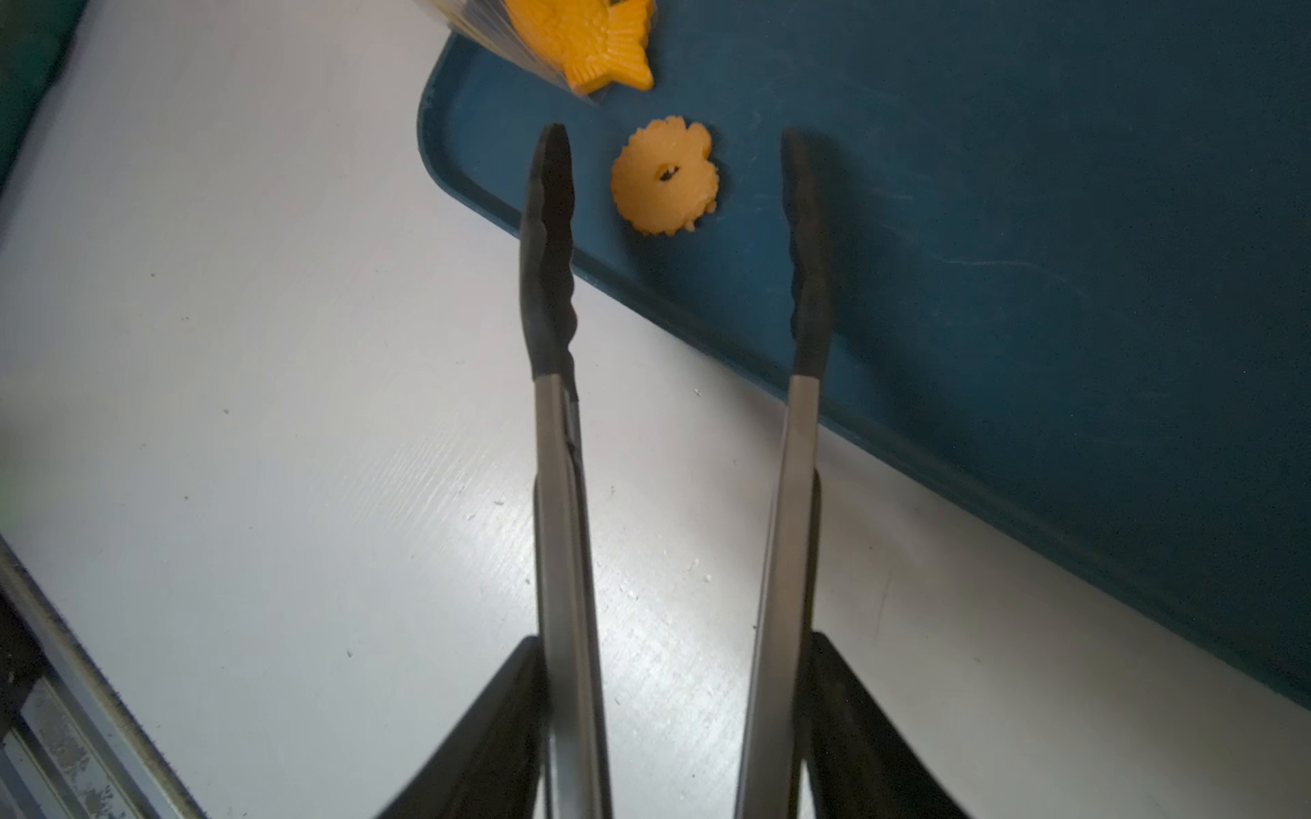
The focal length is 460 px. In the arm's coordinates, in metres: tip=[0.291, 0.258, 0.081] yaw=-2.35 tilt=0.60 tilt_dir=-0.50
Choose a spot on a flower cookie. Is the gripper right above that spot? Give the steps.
Flower cookie: at (664, 178)
Going straight down, the gripper lands at: (703, 576)
Offset right in the picture ≈ -0.014 m
Offset up in the picture ≈ 0.139 m
Picture right, in the arm's axes = (cos(yaw), sin(yaw)) = (cos(-2.35), sin(-2.35)) = (-0.703, -0.711)
Picture up, in the arm's axes = (-sin(yaw), cos(yaw)) = (0.711, -0.703)
Move = offset right × picture right + offset up × picture up = -0.014 × (-0.703, -0.711) + 0.139 × (0.711, -0.703) = (0.109, -0.088) m
Target = tip + move = (0.291, 0.258) + (0.109, -0.088) = (0.400, 0.170) m
Length of the move = √(0.109² + (-0.088)²) = 0.140 m
Lined up (within 0.02 m)? 0.140 ≥ 0.02, so no
